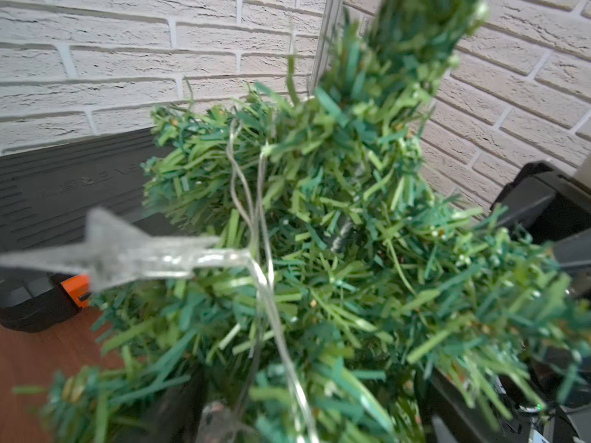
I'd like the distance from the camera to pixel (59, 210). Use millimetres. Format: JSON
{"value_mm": 368}
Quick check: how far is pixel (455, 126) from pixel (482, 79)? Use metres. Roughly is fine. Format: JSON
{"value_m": 0.09}
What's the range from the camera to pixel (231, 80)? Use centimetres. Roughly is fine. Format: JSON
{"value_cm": 63}
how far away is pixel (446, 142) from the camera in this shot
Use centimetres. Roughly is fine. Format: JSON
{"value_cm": 59}
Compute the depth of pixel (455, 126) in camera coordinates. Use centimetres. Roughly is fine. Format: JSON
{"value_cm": 56}
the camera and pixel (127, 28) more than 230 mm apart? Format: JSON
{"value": true}
